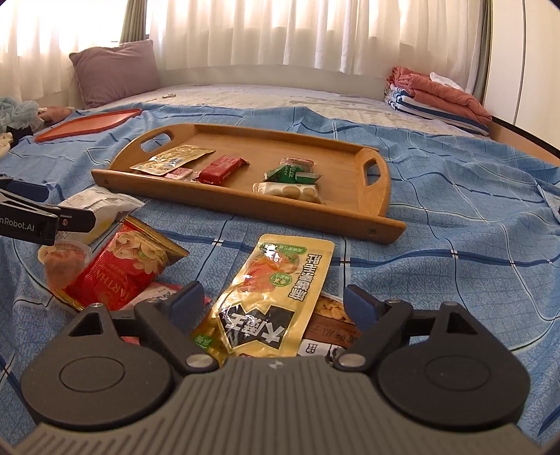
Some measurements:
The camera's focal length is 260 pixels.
Q: What's the camera's distance to the wooden tray at pixel (245, 210) (m)? Number only.
A: 0.25
Q: What's the camera's distance to the red packet at pixel (123, 266) (m)? Number only.
A: 0.15
Q: What's the camera's distance to the orange tray at pixel (88, 121) (m)? Number only.
A: 0.68
Q: What's the camera's distance to the yellow snack pouch at pixel (277, 291) (m)? Number only.
A: 0.17
